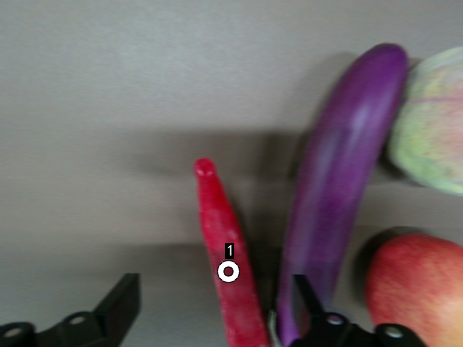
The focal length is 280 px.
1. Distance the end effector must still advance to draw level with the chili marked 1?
18 millimeters
